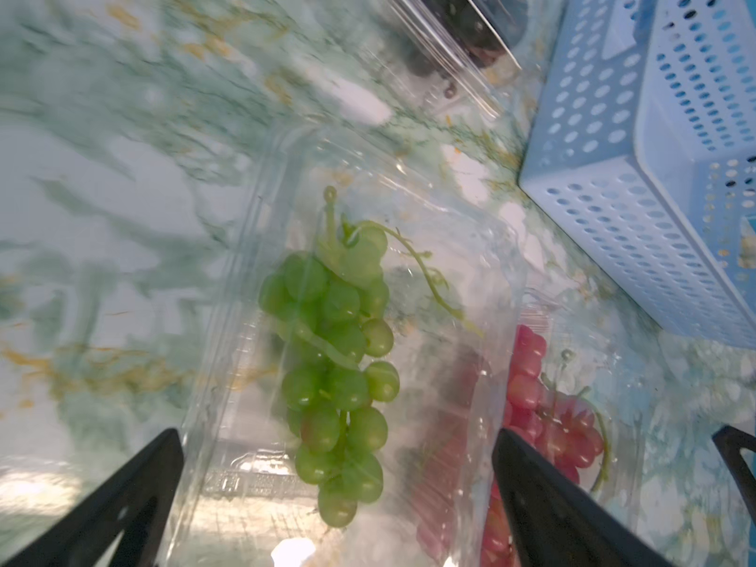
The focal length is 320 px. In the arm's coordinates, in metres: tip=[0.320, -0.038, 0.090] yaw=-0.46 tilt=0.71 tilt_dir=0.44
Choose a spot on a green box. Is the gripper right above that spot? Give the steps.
Green box: at (236, 344)
Spot straight below the gripper: (258, 379)
Gap right in the picture ≈ -0.012 m
Gap up in the picture ≈ 0.017 m
Picture right, in the arm's axes = (cos(yaw), sin(yaw)) = (cos(-0.46), sin(-0.46)) = (0.896, -0.444)
Picture up, in the arm's axes = (-sin(yaw), cos(yaw)) = (0.444, 0.896)
Move = gap right × picture right + gap up × picture up = -0.012 × (0.896, -0.444) + 0.017 × (0.444, 0.896) = (-0.003, 0.021) m
New position = tip + move = (0.320, -0.038) + (-0.003, 0.021) = (0.317, -0.017) m
Distance to move = √((-0.003)² + 0.021²) = 0.021 m
Lined up (within 0.02 m)? 0.021 ≥ 0.02, so no
